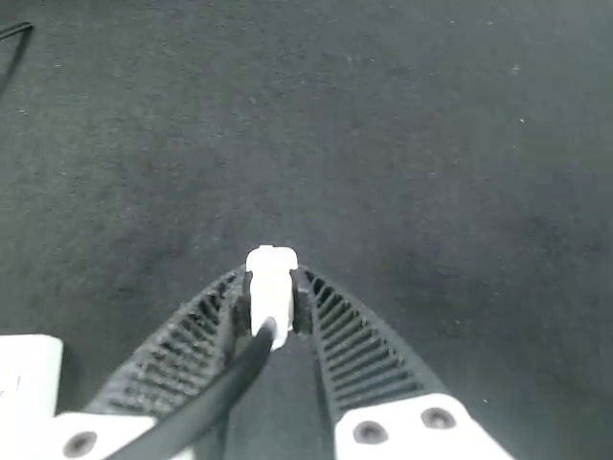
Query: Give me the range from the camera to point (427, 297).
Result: about 21.2 cm
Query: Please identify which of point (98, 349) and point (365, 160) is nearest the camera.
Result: point (98, 349)
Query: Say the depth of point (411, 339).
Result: about 20.5 cm
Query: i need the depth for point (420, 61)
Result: about 25.8 cm
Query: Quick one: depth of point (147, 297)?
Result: about 20.9 cm
